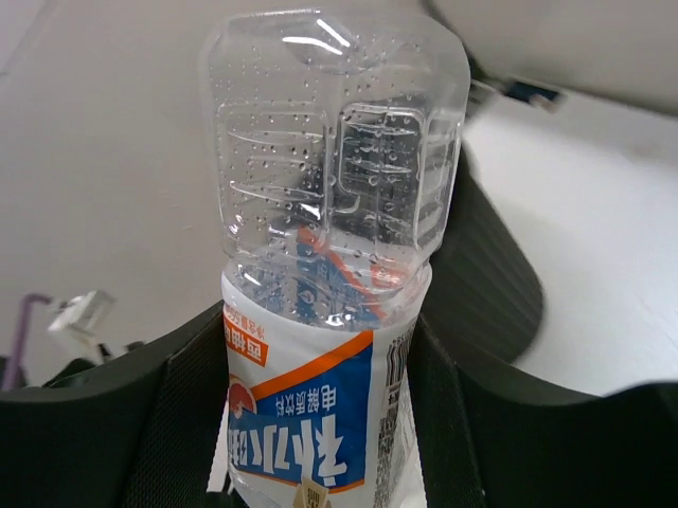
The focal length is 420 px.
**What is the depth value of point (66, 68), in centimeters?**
~49.2 centimeters

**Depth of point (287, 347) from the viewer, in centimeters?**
~10.8 centimeters

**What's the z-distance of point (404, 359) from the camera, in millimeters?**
~120 millimeters

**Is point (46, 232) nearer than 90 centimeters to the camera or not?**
Yes

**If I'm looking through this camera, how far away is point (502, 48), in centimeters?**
~63.3 centimeters

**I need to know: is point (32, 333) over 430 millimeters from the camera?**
Yes

